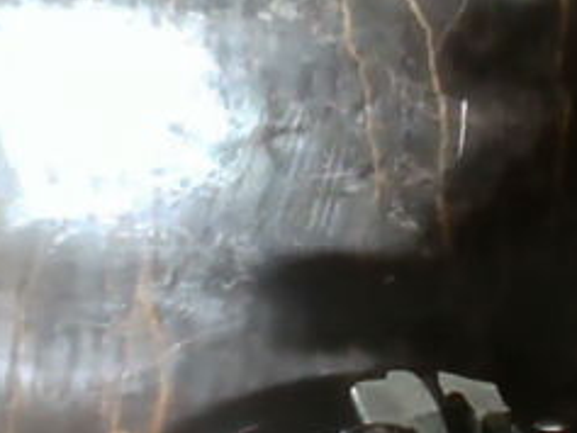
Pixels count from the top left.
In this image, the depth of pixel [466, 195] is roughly 349 millimetres.
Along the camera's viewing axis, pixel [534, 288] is 354 millimetres out.
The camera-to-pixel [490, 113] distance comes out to 346 millimetres.
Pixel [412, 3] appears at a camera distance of 341 millimetres.
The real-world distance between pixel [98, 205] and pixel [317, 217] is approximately 69 millimetres.
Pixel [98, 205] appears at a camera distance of 346 millimetres.
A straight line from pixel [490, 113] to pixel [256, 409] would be 119 millimetres long.
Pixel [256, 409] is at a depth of 355 millimetres.
